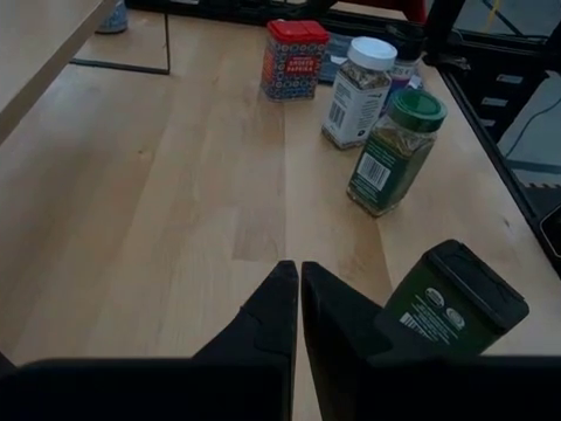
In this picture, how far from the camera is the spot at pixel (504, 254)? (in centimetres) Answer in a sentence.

The depth of the spot at pixel (504, 254) is 35.1 cm.

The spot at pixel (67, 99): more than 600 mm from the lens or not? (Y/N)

N.

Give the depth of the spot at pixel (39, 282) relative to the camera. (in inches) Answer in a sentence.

Measured from the camera, the spot at pixel (39, 282) is 10.2 in away.

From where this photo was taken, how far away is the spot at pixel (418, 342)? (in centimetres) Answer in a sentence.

The camera sees the spot at pixel (418, 342) at a depth of 6.4 cm.

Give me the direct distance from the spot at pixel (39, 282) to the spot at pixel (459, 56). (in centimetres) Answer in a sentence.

The distance separating the spot at pixel (39, 282) and the spot at pixel (459, 56) is roughly 69.4 cm.

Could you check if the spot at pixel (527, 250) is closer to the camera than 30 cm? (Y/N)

N.

